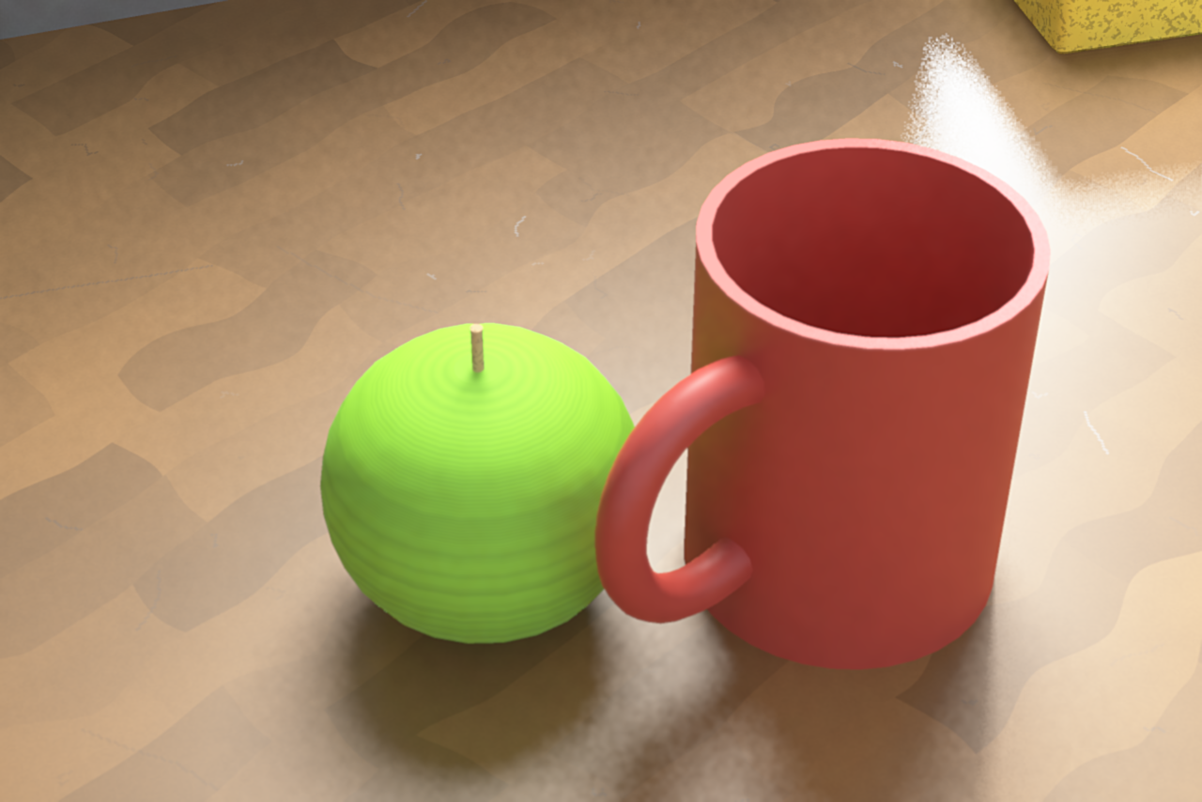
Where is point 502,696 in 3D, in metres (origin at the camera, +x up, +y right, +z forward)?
(-0.060, -0.020, 0.431)

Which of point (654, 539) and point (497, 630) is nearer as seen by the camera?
point (497, 630)

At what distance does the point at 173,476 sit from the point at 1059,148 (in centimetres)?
26.0

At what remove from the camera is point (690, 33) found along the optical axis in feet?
2.056

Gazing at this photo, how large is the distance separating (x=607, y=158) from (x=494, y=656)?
184mm

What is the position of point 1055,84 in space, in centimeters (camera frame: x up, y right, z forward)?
(9.0, 13.0, 60.6)

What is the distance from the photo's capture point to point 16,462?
0.483 metres

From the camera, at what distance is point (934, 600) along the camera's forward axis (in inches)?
16.88

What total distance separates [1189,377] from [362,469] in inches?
8.36

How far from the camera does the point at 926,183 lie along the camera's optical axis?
431 mm

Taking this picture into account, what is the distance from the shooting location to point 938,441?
39.8cm

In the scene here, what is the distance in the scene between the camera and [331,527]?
42.3cm

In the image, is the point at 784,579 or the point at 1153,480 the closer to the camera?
the point at 784,579

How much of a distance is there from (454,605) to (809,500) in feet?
0.235

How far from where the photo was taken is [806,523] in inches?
16.22

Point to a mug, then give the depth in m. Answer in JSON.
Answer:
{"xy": [832, 429], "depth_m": 0.395}

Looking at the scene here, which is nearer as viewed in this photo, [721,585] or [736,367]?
[736,367]

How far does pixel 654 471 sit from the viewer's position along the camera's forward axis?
38.5 cm
